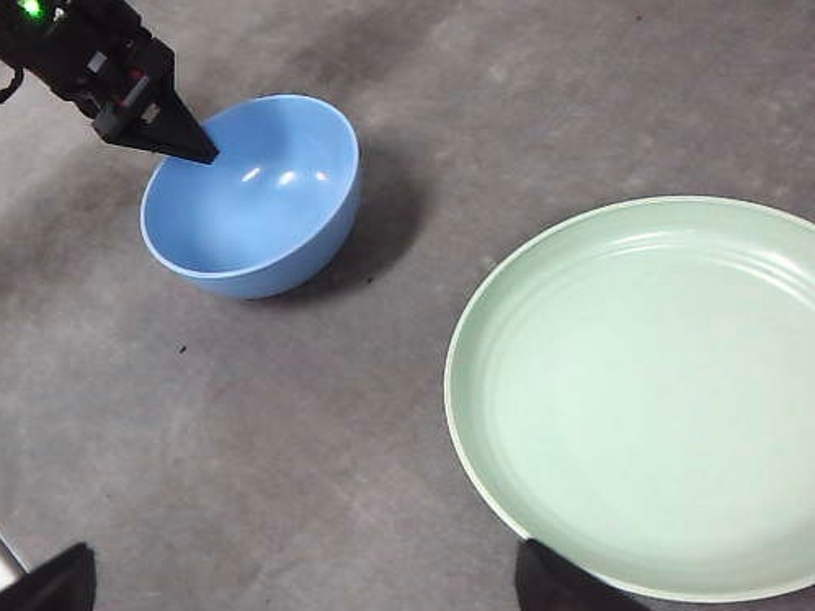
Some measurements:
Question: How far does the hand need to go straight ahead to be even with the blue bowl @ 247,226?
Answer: 37.4 centimeters

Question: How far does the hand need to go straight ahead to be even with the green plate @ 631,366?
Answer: 23.1 centimeters

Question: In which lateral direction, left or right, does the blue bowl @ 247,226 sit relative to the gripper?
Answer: left

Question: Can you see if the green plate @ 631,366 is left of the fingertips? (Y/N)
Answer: N

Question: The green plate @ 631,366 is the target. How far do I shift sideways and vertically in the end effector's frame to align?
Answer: right: 15.6 centimeters, then down: 4.7 centimeters

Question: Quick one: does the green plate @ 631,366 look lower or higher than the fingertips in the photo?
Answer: higher

